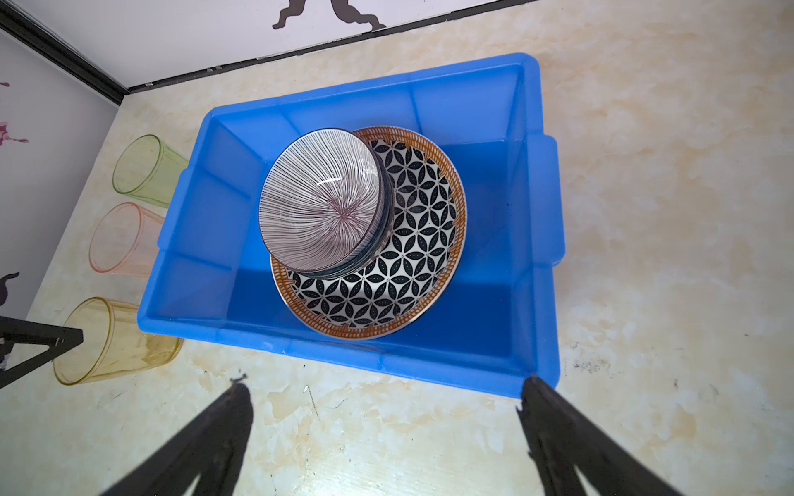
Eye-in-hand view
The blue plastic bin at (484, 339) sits 19.1 cm from the gripper's fingertips.
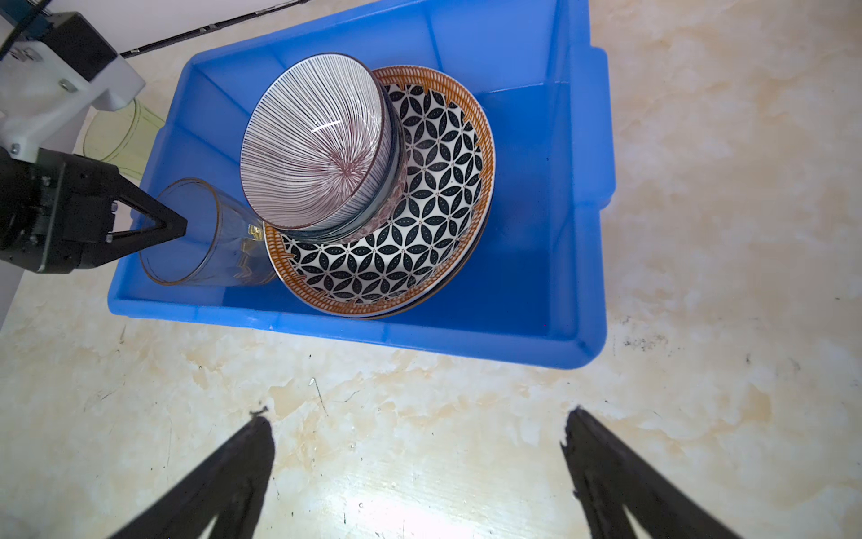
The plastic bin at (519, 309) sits 16.2 cm from the gripper's fingertips.
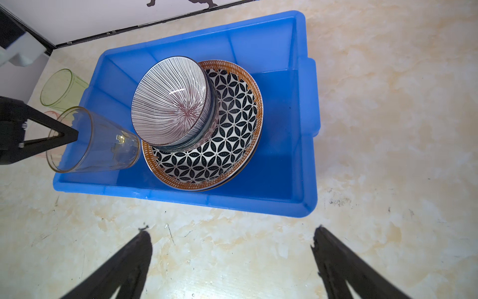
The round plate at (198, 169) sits 17.3 cm from the gripper's fingertips.
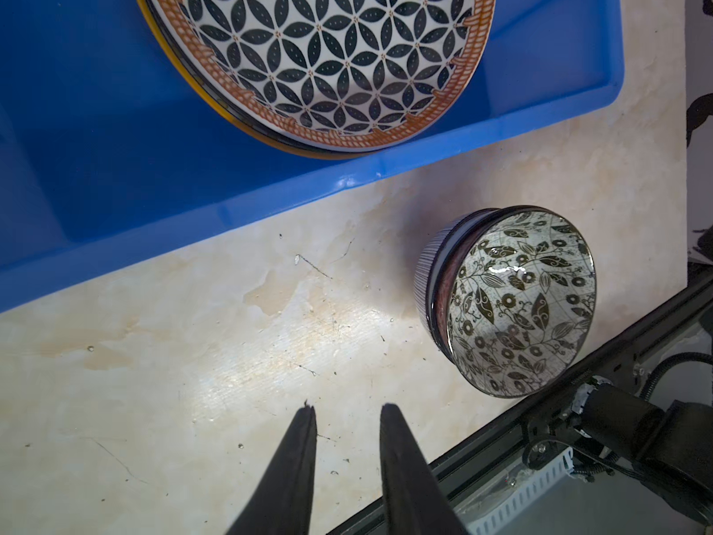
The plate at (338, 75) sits 19.2 cm from the gripper's fingertips.
